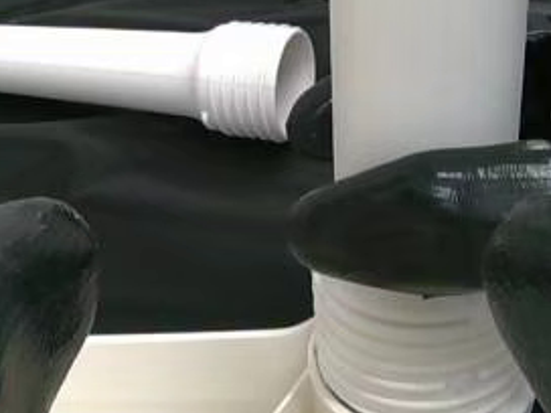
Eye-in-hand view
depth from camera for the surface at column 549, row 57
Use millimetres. The distance between the lens and the surface at column 549, row 57 is 186 mm.
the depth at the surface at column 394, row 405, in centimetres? The estimated depth of the surface at column 394, row 405 from the camera is 19 cm.
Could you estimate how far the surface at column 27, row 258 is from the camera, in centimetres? From the lens, the surface at column 27, row 258 is about 8 cm away.
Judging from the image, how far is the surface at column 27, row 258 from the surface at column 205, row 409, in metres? The direct distance between the surface at column 27, row 258 and the surface at column 205, row 409 works out to 0.15 m.
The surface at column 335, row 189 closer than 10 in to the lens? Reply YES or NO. YES
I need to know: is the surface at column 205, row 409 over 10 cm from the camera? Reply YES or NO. YES
